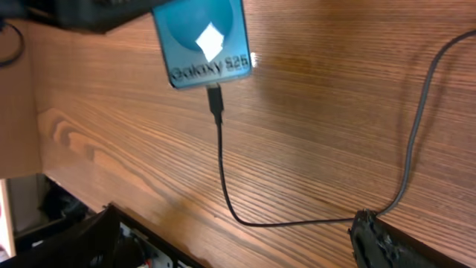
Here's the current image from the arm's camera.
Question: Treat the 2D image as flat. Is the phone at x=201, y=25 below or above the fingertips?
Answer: Above

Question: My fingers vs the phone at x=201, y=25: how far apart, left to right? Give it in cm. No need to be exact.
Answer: Left: 3 centimetres

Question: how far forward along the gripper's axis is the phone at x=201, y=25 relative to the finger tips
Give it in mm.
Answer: 124 millimetres

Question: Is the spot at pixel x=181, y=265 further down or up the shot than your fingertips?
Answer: Down

